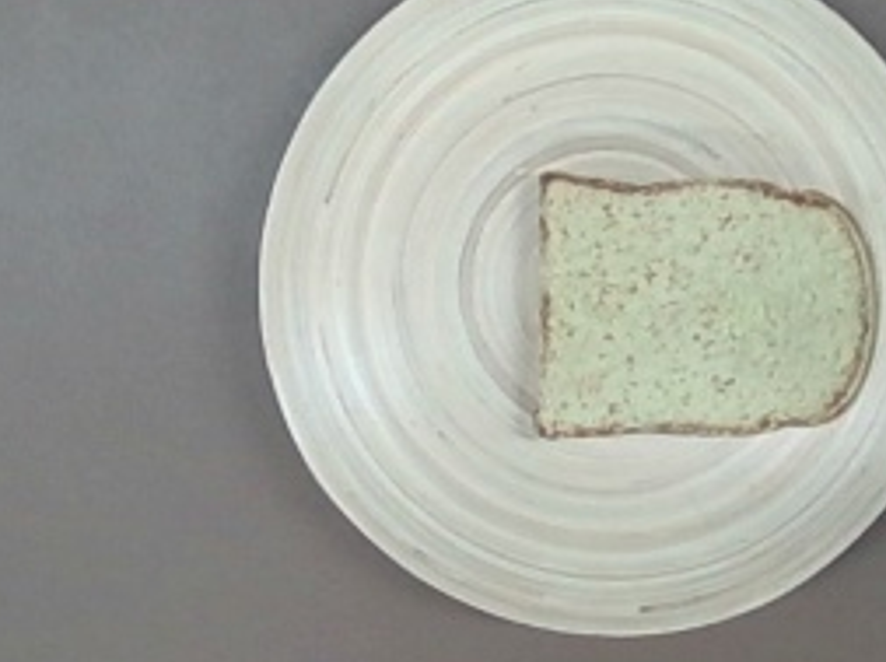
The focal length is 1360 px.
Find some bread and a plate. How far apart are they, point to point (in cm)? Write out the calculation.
Bread: pixel (705, 306), depth ~ 58.9 cm
Plate: pixel (583, 54), depth ~ 59.0 cm
Gap across the image ~ 12.2 cm
Depth gap = 59.0 - 58.9 = 0.1 cm
Total distance = sqrt(gap across the image**2 + depth gap**2) = sqrt(12.2**2 + 0.1**2) = 12.2 cm
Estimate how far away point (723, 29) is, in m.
0.58
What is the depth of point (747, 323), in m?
0.59
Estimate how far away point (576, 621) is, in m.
0.61
